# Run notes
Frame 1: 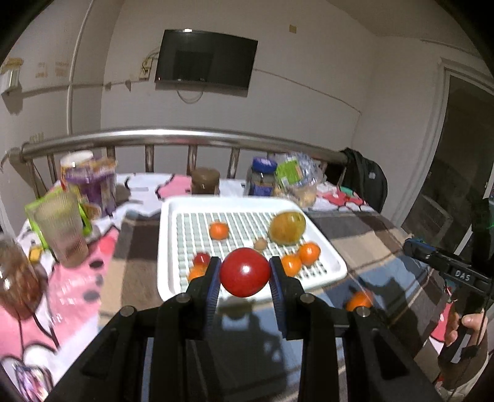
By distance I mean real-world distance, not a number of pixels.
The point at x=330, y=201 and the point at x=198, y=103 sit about 52.0 in from each other.
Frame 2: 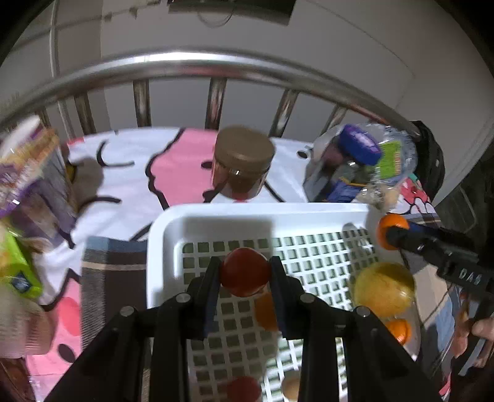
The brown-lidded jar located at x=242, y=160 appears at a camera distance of 7.7 in.
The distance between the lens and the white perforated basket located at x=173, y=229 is 6.8 in.
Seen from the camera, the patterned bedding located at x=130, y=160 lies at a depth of 9.6 in.
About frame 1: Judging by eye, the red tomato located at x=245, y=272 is 3.9 in from the camera.
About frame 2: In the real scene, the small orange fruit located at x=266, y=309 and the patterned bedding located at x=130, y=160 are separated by 10.6 in, point to point.
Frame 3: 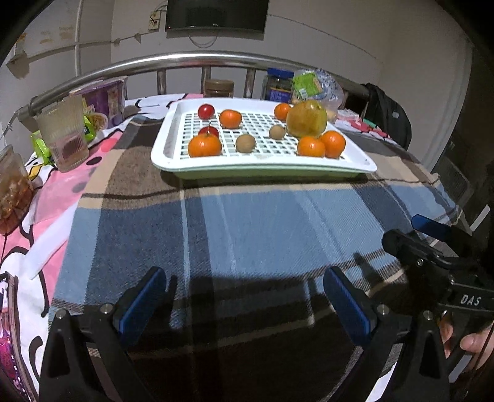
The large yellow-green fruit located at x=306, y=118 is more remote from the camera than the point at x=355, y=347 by 6.4 in.
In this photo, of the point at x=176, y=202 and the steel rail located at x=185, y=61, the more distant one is the steel rail located at x=185, y=61.
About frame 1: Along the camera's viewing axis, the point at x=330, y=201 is 24.8 in out.
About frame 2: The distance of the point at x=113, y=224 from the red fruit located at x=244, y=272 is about 6.8 in.
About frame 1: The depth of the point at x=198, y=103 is 53.3 in.
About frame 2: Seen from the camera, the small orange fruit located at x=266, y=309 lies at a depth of 5.5 in.
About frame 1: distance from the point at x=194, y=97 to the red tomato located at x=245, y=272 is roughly 63.5 in
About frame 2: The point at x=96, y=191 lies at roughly 8.0 in from the camera.
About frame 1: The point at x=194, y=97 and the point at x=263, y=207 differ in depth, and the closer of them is the point at x=263, y=207.
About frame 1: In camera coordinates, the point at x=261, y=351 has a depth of 7.8 in.
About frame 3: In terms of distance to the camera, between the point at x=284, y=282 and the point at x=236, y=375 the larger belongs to the point at x=284, y=282.
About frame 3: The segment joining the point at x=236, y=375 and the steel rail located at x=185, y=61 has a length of 26.4 in.
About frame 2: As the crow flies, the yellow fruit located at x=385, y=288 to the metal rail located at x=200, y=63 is 15.4 in.
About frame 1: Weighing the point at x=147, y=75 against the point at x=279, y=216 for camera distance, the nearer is the point at x=279, y=216.
